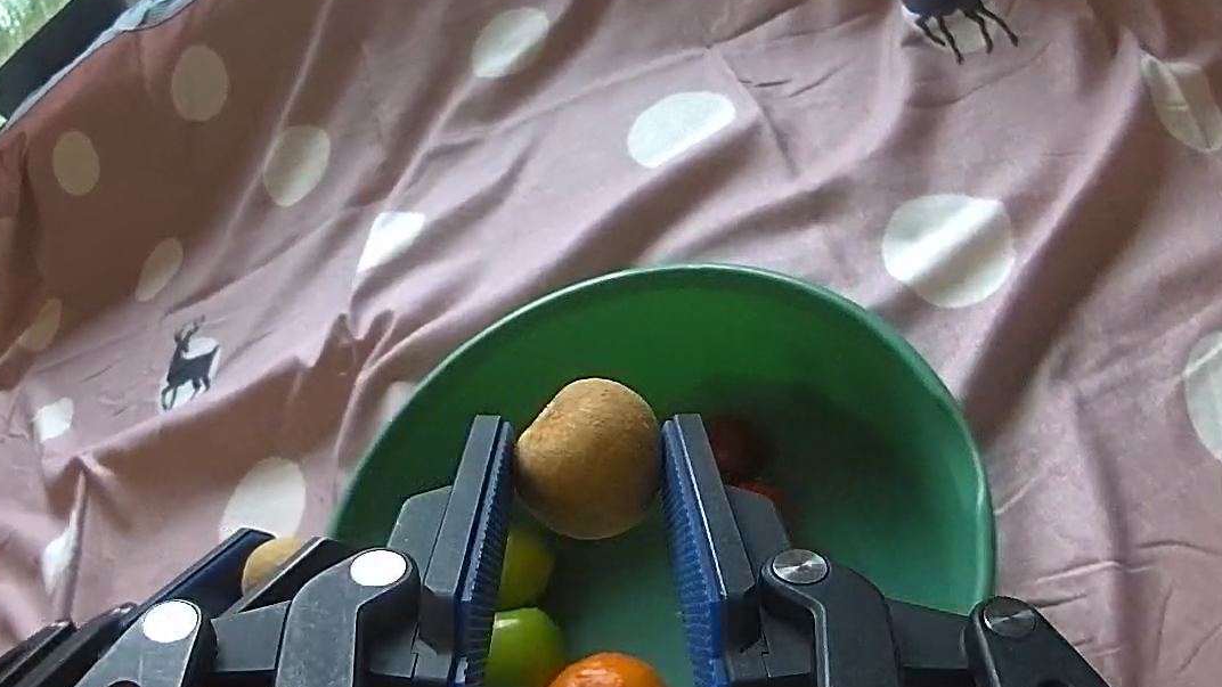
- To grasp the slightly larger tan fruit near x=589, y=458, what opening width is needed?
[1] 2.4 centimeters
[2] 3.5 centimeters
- 1
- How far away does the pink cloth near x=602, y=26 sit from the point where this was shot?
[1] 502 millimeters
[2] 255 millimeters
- 1
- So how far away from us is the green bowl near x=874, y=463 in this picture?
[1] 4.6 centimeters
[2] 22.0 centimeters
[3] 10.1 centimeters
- 2
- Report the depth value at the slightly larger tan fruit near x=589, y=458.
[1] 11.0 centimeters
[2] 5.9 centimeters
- 1
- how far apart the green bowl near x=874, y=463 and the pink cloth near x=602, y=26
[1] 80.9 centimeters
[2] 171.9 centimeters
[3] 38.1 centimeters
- 3
